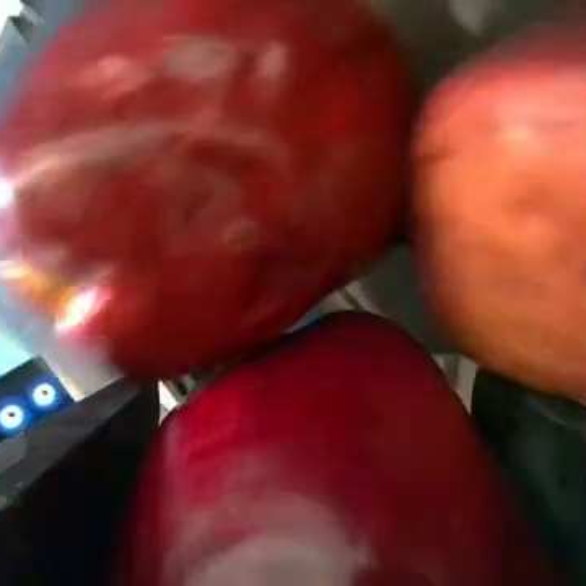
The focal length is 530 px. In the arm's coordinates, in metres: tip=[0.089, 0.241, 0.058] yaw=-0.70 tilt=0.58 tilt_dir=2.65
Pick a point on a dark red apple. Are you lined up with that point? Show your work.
Dark red apple: pixel (323, 482)
Where the gripper would land: (320, 390)
Offset right in the image: about 0.018 m
Offset up in the image: about 0.013 m (measured in the arm's xy plane; from this camera angle, the point appears below the landing spot)
Image right, in the arm's axes = (cos(yaw), sin(yaw)) = (cos(-0.70), sin(-0.70)) = (0.765, -0.644)
Image up, in the arm's axes = (-sin(yaw), cos(yaw)) = (0.644, 0.765)
Move = offset right * image right + offset up * image up = 0.018 * (0.765, -0.644) + 0.013 * (0.644, 0.765) = (0.022, -0.002) m
Target = tip + move = (0.089, 0.241) + (0.022, -0.002) = (0.111, 0.239) m
Length of the move = sqrt(0.022^2 + (-0.002)^2) = 0.022 m
Lined up (within 0.02 m)? 0.022 >= 0.02, so no
